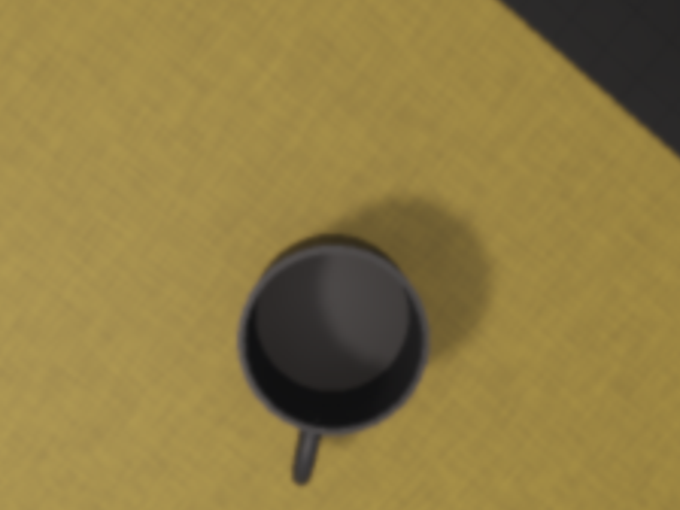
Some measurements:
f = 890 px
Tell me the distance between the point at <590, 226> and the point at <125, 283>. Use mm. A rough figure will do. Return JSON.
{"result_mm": 241}
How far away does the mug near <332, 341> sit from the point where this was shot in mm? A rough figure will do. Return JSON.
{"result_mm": 465}
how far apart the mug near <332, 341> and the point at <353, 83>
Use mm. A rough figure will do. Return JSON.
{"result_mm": 130}
